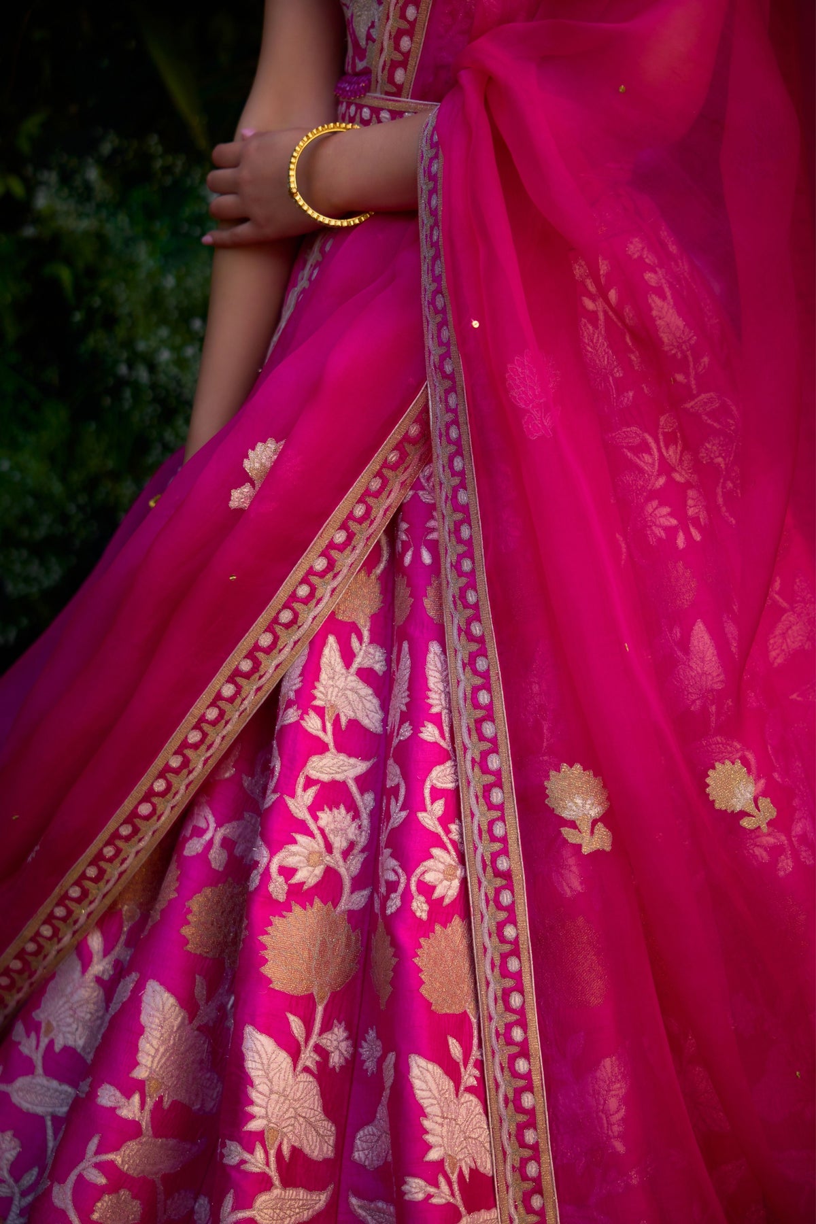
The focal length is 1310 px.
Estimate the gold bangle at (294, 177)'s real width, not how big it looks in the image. Probably around 2.6 in.
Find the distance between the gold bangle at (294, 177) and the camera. The camera is 34.7 in from the gold bangle at (294, 177).
